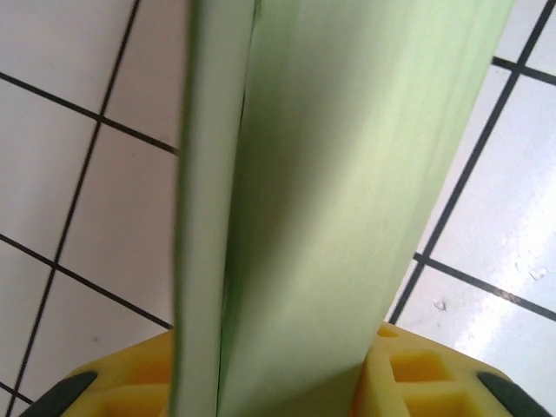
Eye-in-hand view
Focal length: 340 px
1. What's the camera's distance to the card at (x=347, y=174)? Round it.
5 centimetres
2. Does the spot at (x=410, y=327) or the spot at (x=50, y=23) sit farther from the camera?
The spot at (x=50, y=23)
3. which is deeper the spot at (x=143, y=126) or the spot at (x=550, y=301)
The spot at (x=143, y=126)
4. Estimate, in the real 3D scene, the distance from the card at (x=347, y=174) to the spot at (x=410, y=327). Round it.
15 centimetres
